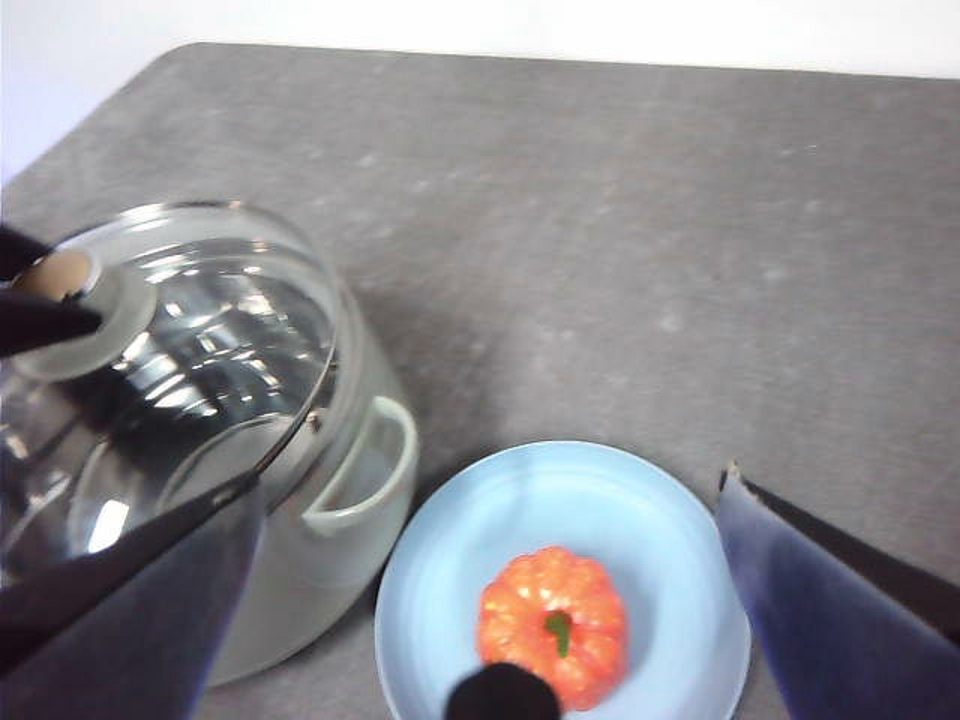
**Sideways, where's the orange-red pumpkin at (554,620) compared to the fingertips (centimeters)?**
right: 3.0 cm

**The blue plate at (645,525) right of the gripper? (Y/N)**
Y

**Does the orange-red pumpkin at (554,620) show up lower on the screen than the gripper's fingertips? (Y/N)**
Y

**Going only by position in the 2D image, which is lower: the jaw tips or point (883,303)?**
the jaw tips

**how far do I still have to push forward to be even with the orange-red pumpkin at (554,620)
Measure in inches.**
approximately 5.6 in

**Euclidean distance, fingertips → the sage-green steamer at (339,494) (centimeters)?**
approximately 21.0 cm

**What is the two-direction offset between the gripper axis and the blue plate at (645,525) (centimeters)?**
right: 9.2 cm and down: 16.7 cm

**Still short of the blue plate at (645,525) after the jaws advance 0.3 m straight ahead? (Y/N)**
N

